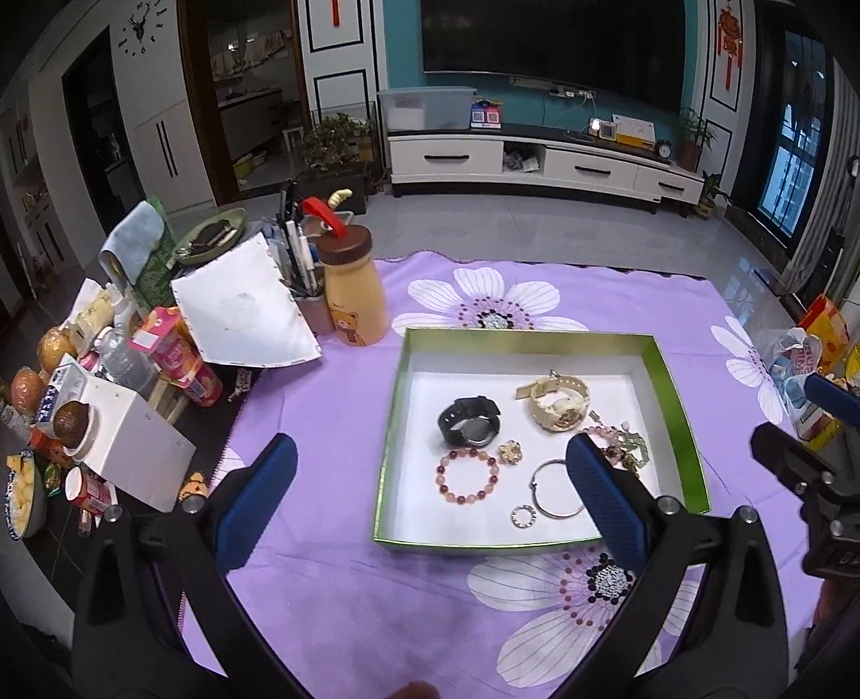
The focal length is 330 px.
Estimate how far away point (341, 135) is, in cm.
153.5
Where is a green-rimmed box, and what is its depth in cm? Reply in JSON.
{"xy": [443, 365], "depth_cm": 36.7}
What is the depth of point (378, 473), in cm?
30.0
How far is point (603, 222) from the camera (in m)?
1.576
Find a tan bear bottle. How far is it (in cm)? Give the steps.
Pixel: (353, 287)
Edges: (325, 275), (373, 263)
Span in pixels = sqrt((373 - 325)**2 + (275 - 263)**2) = 49 px
Real span ~ 5.5 cm
Distance from the camera = focal length * real span / span in pixels = 330 * 5.5 / 49 = 37.0 cm
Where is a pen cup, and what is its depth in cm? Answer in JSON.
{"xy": [315, 309], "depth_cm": 39.3}
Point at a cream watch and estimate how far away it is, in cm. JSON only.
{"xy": [563, 413], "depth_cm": 29.6}
